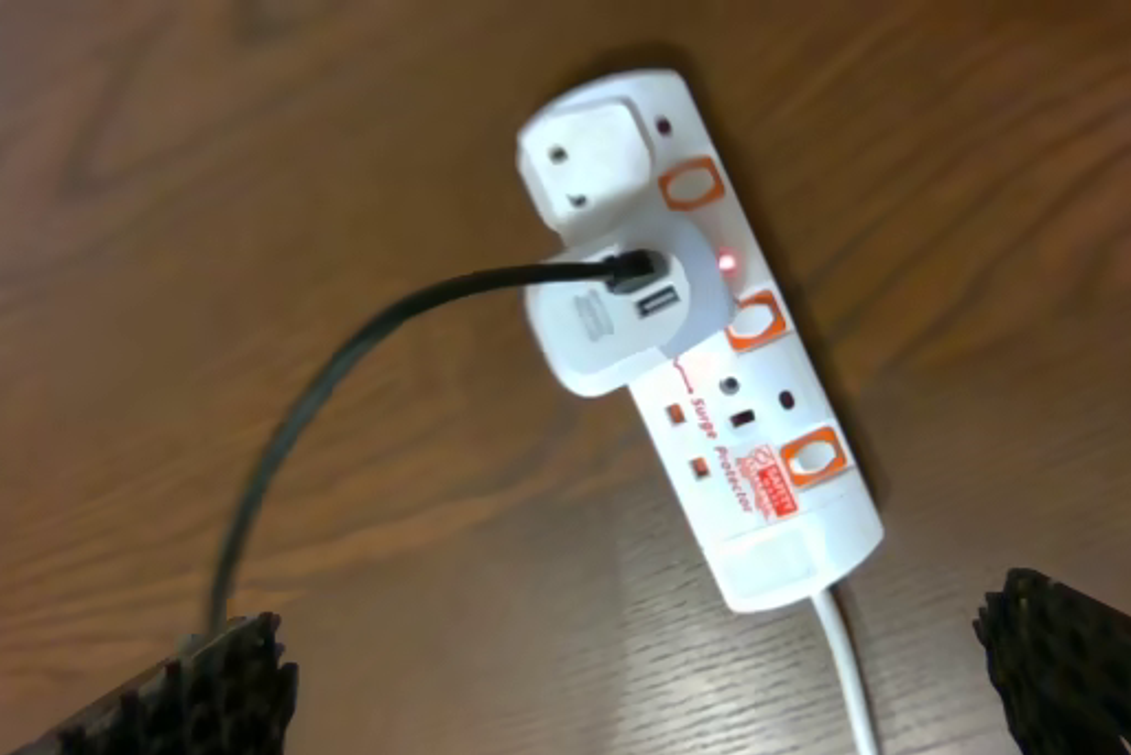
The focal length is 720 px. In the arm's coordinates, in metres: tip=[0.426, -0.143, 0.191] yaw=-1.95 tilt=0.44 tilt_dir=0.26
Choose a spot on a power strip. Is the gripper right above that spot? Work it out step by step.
Power strip: pixel (758, 476)
Where the gripper would land: (738, 450)
Gap right in the picture ≈ 0.008 m
Gap up in the picture ≈ -0.010 m
Picture right, in the arm's axes = (cos(yaw), sin(yaw)) = (cos(-1.95), sin(-1.95)) = (-0.370, -0.929)
Picture up, in the arm's axes = (-sin(yaw), cos(yaw)) = (0.929, -0.370)
Move = gap right × picture right + gap up × picture up = 0.008 × (-0.370, -0.929) + (-0.010) × (0.929, -0.370) = (-0.012, -0.004) m
Goal = tip + move = (0.426, -0.143) + (-0.012, -0.004) = (0.414, -0.147) m
Length of the move = √((-0.012)² + (-0.004)²) = 0.013 m
Lined up (within 0.02 m)? 0.013 < 0.02, so yes
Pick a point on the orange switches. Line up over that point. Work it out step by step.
Orange switches: pixel (755, 329)
Where the gripper would land: (738, 450)
Gap right in the picture ≈ 0.006 m
Gap up in the picture ≈ 0.045 m
Picture right, in the arm's axes = (cos(yaw), sin(yaw)) = (cos(-1.95), sin(-1.95)) = (-0.370, -0.929)
Picture up, in the arm's axes = (-sin(yaw), cos(yaw)) = (0.929, -0.370)
Move = gap right × picture right + gap up × picture up = 0.006 × (-0.370, -0.929) + 0.045 × (0.929, -0.370) = (0.040, -0.022) m
Goal = tip + move = (0.426, -0.143) + (0.040, -0.022) = (0.466, -0.165) m
Length of the move = √(0.040² + (-0.022)²) = 0.046 m
Lined up already (within 0.02 m)? 0.046 ≥ 0.02, so no
